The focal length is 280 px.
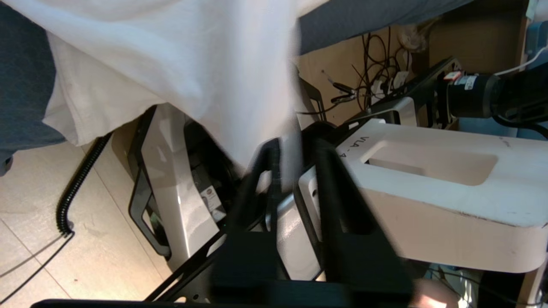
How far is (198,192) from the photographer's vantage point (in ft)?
1.917

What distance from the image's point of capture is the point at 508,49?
1.108 metres

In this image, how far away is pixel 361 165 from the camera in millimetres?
371

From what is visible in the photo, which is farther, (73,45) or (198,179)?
(198,179)

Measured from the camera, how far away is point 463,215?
0.245m

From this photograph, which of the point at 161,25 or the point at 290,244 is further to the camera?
the point at 290,244

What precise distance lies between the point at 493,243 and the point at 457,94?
0.389 meters

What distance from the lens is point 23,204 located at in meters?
0.591

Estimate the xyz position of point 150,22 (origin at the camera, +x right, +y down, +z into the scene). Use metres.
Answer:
(-0.071, -0.078, 0.159)

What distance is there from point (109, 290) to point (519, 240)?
0.891 meters

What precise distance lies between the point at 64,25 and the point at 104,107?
0.163 ft

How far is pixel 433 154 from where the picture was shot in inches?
13.82

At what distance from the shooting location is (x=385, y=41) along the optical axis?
4.229ft

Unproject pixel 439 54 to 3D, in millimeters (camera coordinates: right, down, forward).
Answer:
(808, -508, 1337)

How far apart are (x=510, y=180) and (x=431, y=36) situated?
1355 millimetres

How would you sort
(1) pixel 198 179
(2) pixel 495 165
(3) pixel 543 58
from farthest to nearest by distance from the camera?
(3) pixel 543 58, (1) pixel 198 179, (2) pixel 495 165

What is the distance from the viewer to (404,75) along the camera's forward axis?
4.665ft

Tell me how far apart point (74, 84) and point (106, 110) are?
2.5cm

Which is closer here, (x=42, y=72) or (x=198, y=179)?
(x=42, y=72)

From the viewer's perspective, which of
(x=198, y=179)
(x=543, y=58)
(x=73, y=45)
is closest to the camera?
(x=73, y=45)

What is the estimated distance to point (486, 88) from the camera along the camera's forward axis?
0.497m

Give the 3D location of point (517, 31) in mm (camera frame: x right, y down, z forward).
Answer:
(952, -495, 1065)

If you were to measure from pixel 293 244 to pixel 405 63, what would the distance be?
137.9cm
